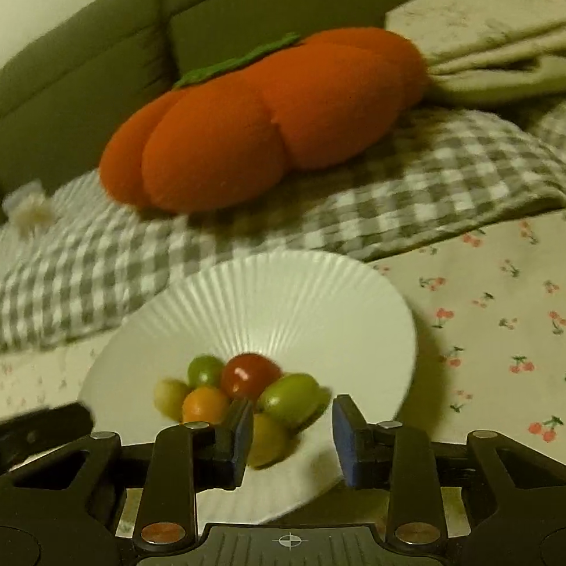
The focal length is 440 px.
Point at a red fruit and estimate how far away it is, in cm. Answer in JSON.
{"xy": [247, 376], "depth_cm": 23.3}
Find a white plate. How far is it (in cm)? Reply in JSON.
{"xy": [324, 316], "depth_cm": 27.2}
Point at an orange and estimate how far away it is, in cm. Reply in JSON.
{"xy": [205, 405], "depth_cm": 22.3}
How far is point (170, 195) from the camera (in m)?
0.341
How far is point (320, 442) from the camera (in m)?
0.200
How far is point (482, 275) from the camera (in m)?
0.270
